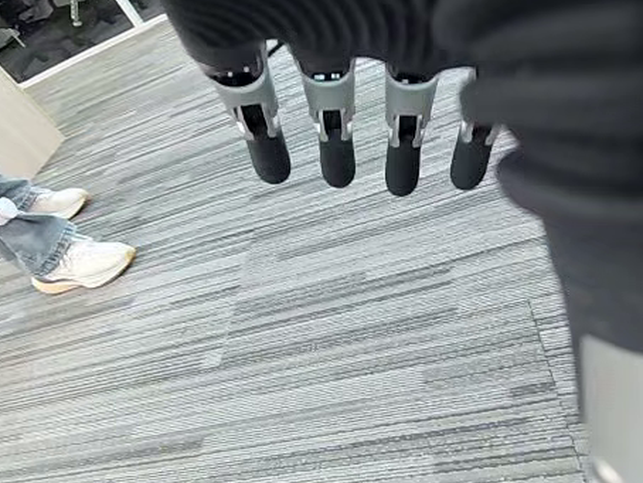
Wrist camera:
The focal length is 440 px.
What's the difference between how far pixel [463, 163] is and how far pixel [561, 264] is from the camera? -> 4.2 inches.
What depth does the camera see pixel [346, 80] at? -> 5.9 inches.
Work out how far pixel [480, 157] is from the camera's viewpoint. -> 6.4 inches.
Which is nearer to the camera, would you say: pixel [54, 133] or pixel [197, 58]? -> Pixel [197, 58].
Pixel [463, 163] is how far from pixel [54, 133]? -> 59.4 inches.
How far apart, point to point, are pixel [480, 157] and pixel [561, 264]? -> 4.2 inches.
